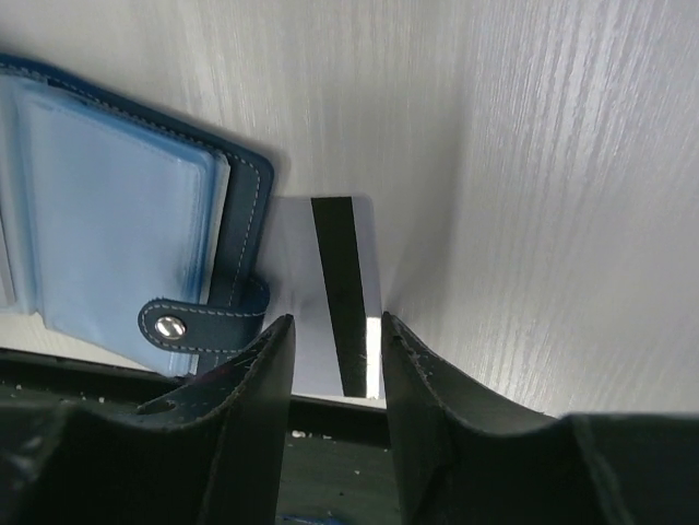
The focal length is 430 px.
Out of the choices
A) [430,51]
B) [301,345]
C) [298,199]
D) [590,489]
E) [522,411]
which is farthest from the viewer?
[301,345]

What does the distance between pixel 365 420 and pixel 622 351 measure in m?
0.10

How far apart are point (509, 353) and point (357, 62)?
0.10 metres

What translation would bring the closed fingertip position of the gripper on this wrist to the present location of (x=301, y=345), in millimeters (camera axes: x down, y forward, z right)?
(10, 14, -14)

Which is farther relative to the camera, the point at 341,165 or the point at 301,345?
the point at 301,345

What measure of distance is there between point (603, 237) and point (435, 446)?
87 millimetres

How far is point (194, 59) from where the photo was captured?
0.380 ft

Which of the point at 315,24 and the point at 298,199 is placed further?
the point at 298,199

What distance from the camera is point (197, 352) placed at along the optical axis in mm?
141

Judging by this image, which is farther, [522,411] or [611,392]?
[611,392]

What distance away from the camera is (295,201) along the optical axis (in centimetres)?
13.2

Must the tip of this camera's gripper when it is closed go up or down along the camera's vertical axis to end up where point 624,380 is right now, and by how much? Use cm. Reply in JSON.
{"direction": "down", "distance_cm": 1.8}

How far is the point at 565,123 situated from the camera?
10.6 centimetres

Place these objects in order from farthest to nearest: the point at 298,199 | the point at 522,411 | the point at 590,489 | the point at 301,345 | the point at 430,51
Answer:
the point at 301,345
the point at 298,199
the point at 430,51
the point at 522,411
the point at 590,489

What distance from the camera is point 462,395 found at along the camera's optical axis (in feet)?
0.26

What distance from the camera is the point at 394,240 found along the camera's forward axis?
13.2 centimetres

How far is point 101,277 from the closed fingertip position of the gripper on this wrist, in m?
0.09

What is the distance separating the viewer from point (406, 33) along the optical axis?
103 mm

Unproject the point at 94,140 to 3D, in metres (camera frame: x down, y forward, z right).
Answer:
(-0.036, 0.122, -0.074)

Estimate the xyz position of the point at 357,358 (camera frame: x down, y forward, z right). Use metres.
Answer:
(0.035, 0.161, 0.003)

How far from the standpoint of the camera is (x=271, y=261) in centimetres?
14.5

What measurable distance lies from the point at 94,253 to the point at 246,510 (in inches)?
4.31

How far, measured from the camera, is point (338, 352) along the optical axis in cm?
16.1

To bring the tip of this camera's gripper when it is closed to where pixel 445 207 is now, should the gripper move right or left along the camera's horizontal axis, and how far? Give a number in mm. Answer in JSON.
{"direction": "right", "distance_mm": 31}

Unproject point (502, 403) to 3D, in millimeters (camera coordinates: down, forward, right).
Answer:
(25, 77, 28)

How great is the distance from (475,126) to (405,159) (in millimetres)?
20

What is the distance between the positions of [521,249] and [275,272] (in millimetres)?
79
